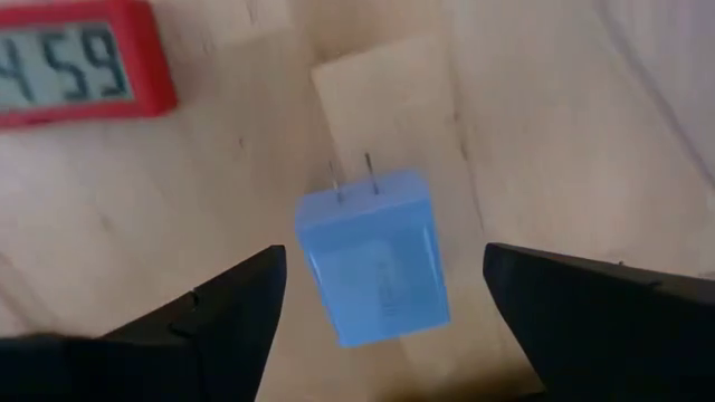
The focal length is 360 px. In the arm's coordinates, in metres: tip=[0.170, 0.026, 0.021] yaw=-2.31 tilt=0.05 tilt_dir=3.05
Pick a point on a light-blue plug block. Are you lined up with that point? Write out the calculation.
Light-blue plug block: pixel (374, 259)
Where the gripper would land: (390, 258)
Gap right in the picture: about -0.005 m
Gap up in the picture: about 0.000 m
Picture right, in the arm's axes = (cos(yaw), sin(yaw)) = (cos(-2.31), sin(-2.31)) = (-0.674, -0.739)
Picture up, in the arm's axes = (-sin(yaw), cos(yaw)) = (0.739, -0.674)
Move = gap right * picture right + gap up * picture up = -0.005 * (-0.674, -0.739) + 0.000 * (0.739, -0.674) = (0.003, 0.004) m
Goal = tip + move = (0.170, 0.026) + (0.003, 0.004) = (0.173, 0.030) m
Distance to move = sqrt(0.003^2 + 0.004^2) = 0.005 m
Lined up (within 0.02 m)? 0.005 < 0.02, so yes
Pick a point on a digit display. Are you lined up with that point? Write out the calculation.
Digit display: pixel (68, 61)
Where the gripper would land: (390, 258)
Gap right in the picture: about -0.094 m
Gap up in the picture: about 0.055 m
Picture right, in the arm's axes = (cos(yaw), sin(yaw)) = (cos(-2.31), sin(-2.31)) = (-0.674, -0.739)
Picture up, in the arm's axes = (-sin(yaw), cos(yaw)) = (0.739, -0.674)
Move = gap right * picture right + gap up * picture up = -0.094 * (-0.674, -0.739) + 0.055 * (0.739, -0.674) = (0.104, 0.032) m
Goal = tip + move = (0.170, 0.026) + (0.104, 0.032) = (0.274, 0.058) m
Distance to move = sqrt(0.104^2 + 0.032^2) = 0.109 m
Lined up (within 0.02 m)? 0.109 >= 0.02, so no
